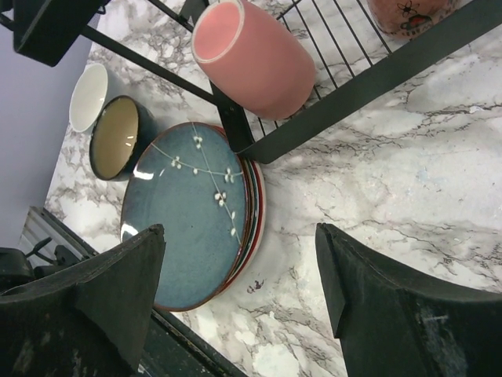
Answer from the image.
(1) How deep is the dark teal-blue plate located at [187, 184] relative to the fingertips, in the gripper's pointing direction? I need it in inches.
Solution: 6.5
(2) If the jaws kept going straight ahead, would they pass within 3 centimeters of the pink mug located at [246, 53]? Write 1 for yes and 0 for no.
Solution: 1
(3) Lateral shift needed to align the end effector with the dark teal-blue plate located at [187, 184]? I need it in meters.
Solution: 0.074 left
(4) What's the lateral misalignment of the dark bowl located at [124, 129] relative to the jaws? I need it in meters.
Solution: 0.191 left
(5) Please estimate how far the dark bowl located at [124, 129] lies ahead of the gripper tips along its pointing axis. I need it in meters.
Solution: 0.294
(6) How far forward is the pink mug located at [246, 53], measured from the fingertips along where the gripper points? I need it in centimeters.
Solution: 15.6
